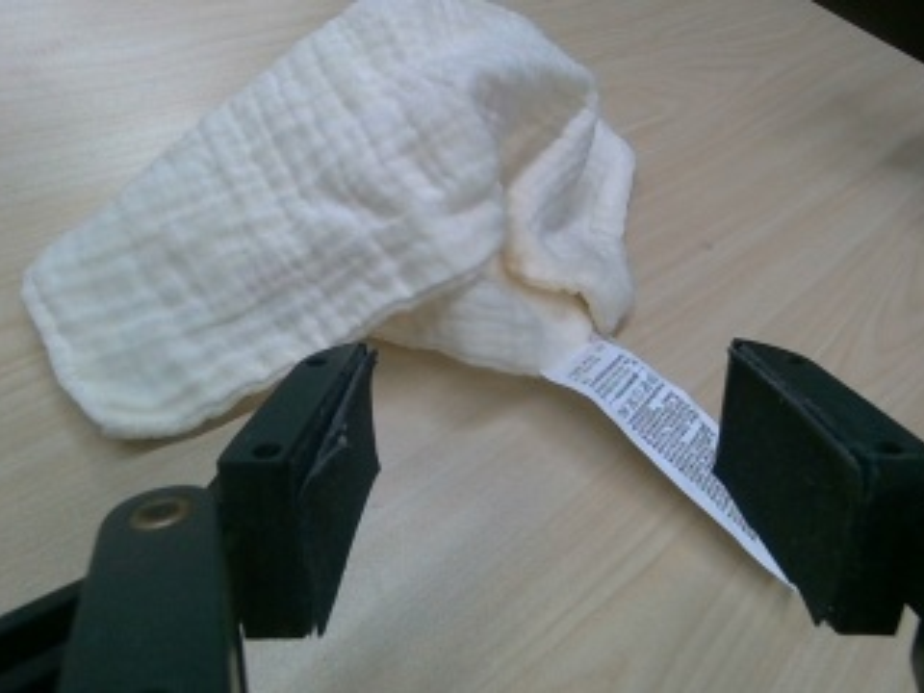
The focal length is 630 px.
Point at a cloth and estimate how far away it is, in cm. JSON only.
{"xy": [388, 200], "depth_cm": 17.9}
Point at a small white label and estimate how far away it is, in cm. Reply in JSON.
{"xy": [665, 423], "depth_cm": 19.9}
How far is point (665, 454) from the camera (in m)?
0.190
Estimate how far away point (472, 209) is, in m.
0.185
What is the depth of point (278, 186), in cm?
18.5
